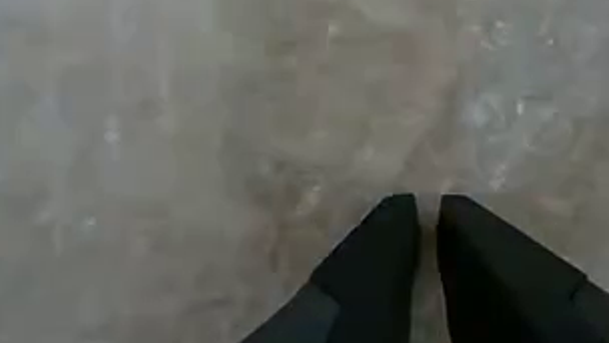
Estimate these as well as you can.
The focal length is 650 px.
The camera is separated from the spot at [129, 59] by 10.8 centimetres.
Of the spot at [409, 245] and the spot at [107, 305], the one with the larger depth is the spot at [107, 305].
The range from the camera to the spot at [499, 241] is 8.4 centimetres.
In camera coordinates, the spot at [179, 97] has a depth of 10.9 centimetres.
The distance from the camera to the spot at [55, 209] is 10.8 centimetres.
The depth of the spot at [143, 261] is 11.0 centimetres.
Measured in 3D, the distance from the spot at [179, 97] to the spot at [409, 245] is 4.6 centimetres.
